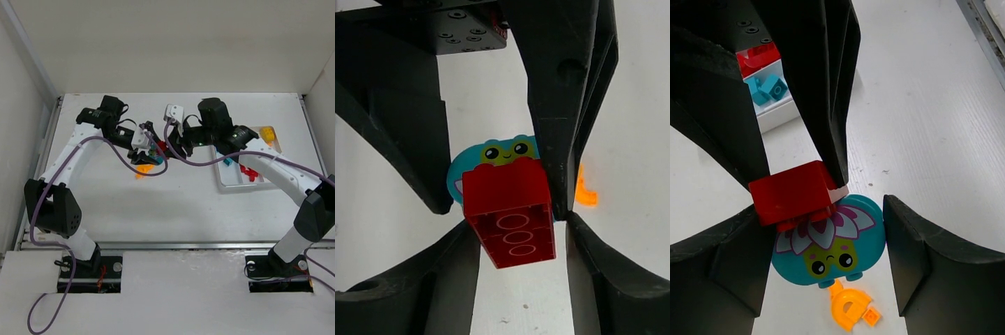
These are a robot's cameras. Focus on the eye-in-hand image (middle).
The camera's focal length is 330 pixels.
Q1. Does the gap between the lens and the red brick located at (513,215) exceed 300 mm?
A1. no

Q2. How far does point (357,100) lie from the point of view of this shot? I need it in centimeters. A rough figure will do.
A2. 12 cm

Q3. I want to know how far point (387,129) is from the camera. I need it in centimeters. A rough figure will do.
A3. 13 cm

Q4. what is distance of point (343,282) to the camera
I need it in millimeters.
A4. 380 mm

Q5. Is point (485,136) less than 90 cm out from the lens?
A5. yes

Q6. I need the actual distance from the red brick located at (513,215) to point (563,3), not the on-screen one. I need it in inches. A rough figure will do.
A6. 3 in

